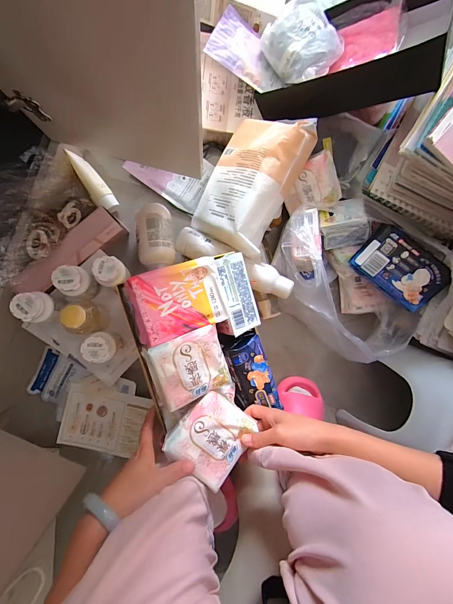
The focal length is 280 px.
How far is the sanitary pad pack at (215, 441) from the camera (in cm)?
39.2
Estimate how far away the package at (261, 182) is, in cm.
54.9
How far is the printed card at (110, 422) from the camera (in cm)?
57.5
